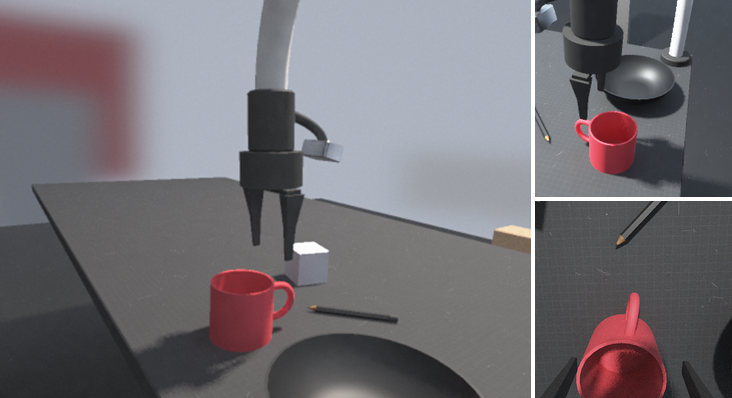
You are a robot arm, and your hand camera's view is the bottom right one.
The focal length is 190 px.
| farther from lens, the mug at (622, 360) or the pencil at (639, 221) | mug |
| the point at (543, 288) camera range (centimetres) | 23.2 |
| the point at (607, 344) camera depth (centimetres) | 17.1 |
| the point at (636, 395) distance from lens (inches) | 8.4 |
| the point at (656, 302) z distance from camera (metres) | 0.242 |
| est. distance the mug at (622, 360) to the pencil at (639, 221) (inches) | 6.7 |
